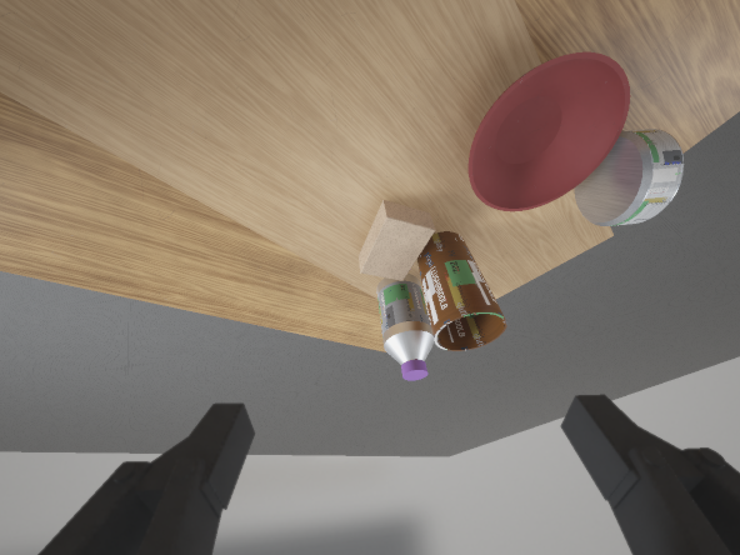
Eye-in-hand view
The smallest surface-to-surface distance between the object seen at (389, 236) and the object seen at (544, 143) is 5.3 cm.
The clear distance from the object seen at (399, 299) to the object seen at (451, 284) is 1.8 cm.
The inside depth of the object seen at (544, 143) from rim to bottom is 3.1 cm.
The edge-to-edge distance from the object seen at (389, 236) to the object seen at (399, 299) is 1.9 cm.
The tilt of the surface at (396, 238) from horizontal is 0°.
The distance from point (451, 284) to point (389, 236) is 8.4 cm.
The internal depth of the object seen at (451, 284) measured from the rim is 12.5 cm.
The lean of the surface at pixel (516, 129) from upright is 90°.
